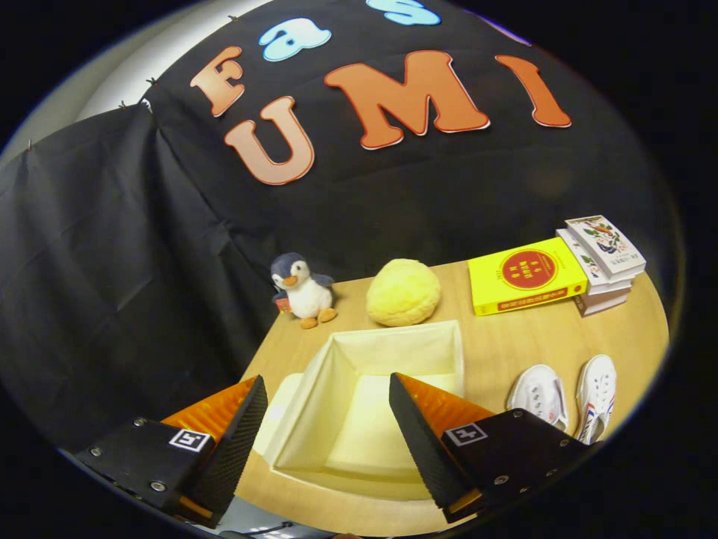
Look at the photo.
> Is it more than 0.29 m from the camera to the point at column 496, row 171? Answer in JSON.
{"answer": true}
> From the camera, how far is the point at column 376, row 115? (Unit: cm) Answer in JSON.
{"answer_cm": 54.6}
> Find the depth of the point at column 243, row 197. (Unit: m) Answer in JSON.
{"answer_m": 0.831}
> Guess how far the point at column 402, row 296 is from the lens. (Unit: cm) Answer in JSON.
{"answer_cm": 48.3}
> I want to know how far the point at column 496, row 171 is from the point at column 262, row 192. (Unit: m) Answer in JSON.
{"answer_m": 0.775}
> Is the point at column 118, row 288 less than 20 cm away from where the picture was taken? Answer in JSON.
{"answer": false}
